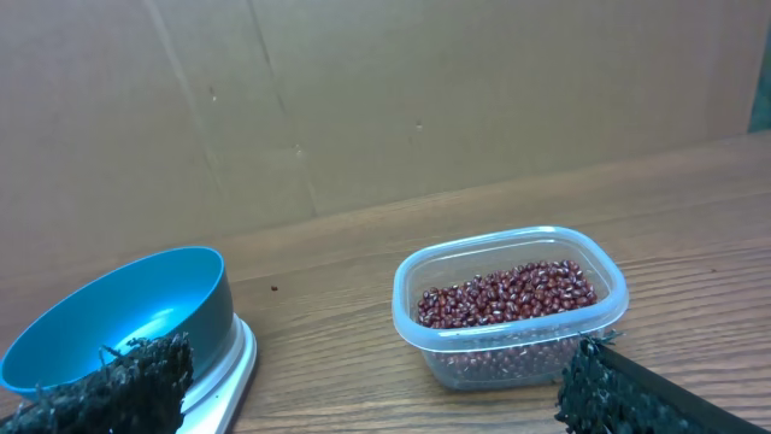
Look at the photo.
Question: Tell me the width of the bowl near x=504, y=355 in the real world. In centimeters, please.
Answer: ~15.0 cm

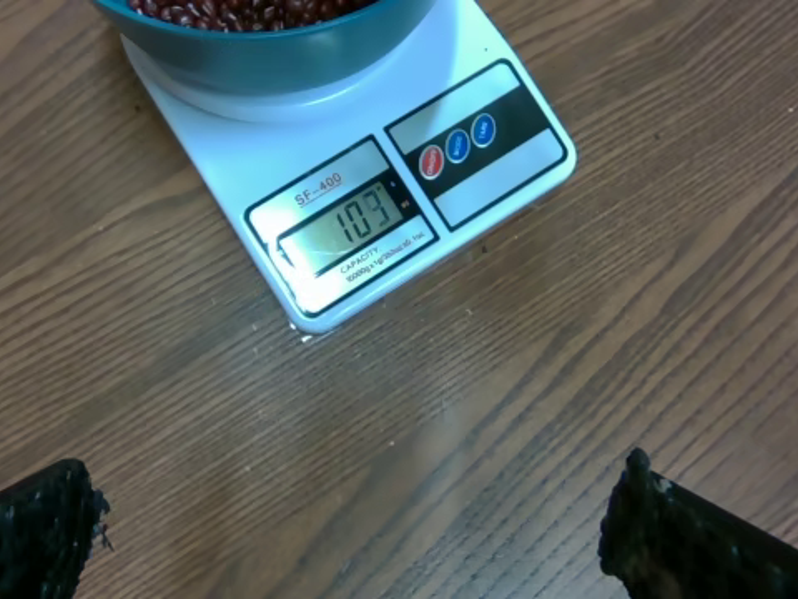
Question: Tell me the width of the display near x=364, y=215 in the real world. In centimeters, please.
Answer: ~2.0 cm

